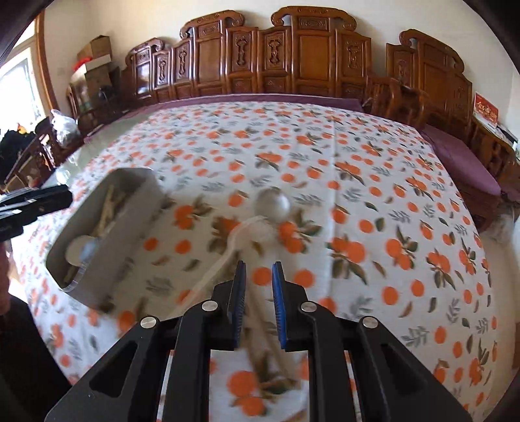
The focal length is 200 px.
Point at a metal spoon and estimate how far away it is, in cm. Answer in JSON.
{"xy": [272, 202], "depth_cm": 25.4}
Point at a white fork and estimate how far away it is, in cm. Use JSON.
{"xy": [221, 264], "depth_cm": 21.0}
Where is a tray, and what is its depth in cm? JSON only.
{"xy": [129, 227], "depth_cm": 21.6}
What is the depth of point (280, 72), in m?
1.001
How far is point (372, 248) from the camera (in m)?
0.207
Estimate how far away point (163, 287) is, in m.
0.194
